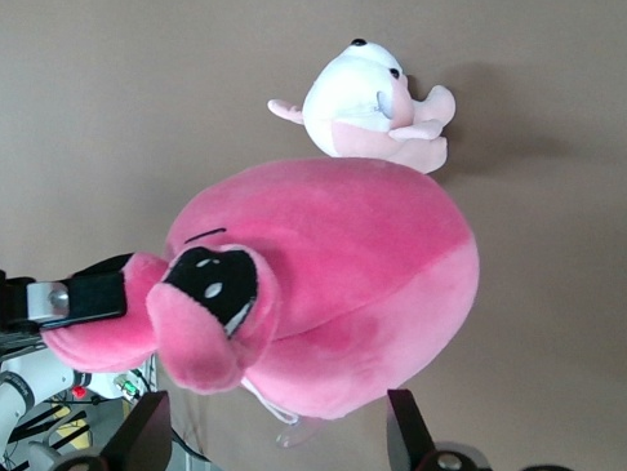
Prompt: What is the depth value of the point at (399, 354)?
Response: 215 mm

Prompt: What is the depth value of the point at (271, 81)?
Response: 697 mm

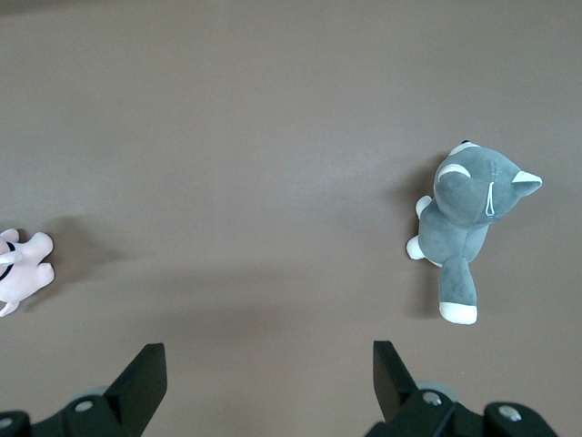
Prompt: What is the depth value of the point at (478, 347)?
Response: 631 mm

Prompt: What is the depth value of the point at (11, 307)?
Response: 596 mm

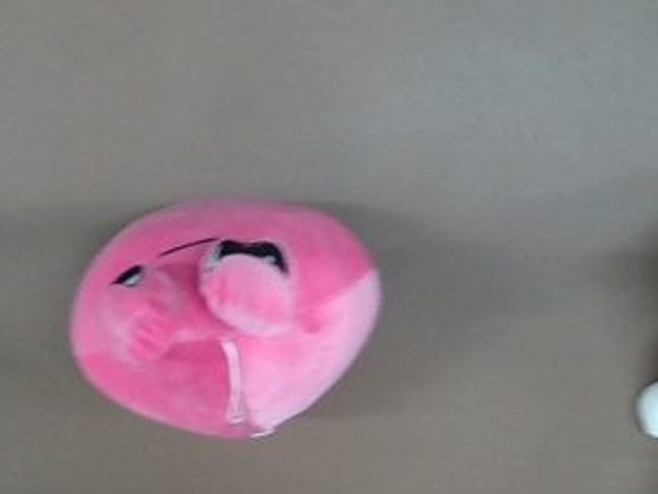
Prompt: What is the depth value of the point at (652, 347)?
Response: 592 mm

Prompt: What is the depth value of the point at (16, 59)?
Response: 586 mm

